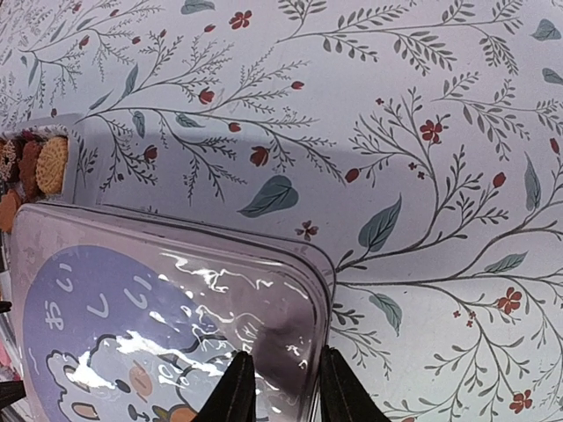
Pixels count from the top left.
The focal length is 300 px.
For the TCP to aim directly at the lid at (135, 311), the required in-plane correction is 62 mm to the left and 3 mm up.
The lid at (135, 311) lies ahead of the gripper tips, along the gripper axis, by 18 mm.
